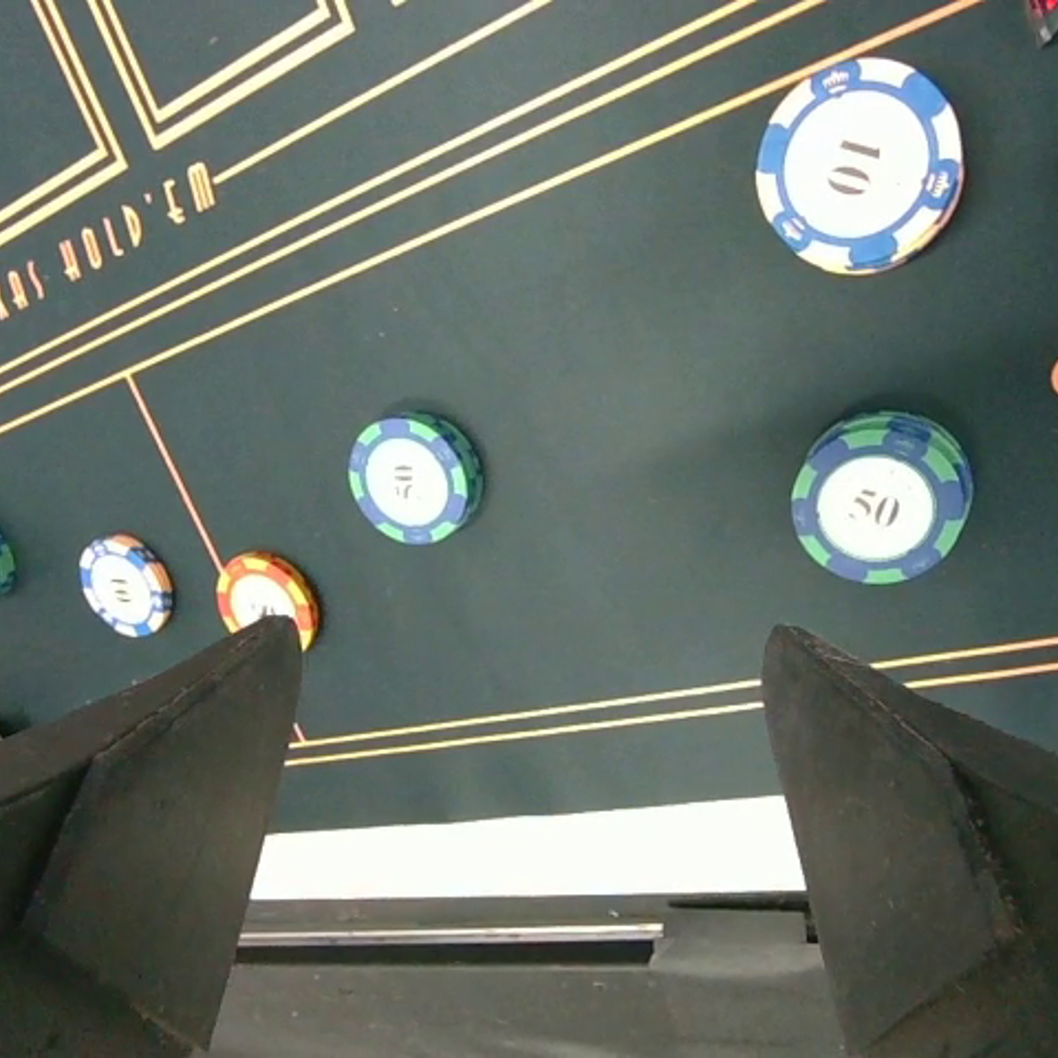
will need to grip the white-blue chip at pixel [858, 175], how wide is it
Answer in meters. 0.040 m
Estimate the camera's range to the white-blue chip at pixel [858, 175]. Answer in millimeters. 178 mm
